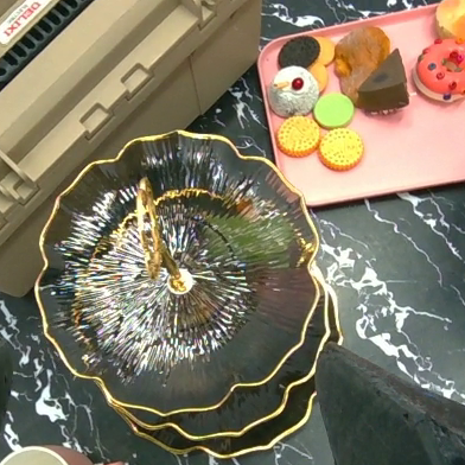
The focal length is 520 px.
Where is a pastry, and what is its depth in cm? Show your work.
Position in the image: (362, 46)
Opposite edges: (341, 79), (377, 29)
Size in the image = √((377 − 341)² + (79 − 29)²) = 62 px
True size ≈ 6.5 cm
Distance from the camera = focal length × true size / size in the image = 520 × 6.5 / 62 = 54.5 cm
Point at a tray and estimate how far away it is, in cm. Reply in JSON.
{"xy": [425, 151], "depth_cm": 55.3}
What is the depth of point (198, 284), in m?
0.302
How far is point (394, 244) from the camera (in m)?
0.538
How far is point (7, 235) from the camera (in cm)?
44.2
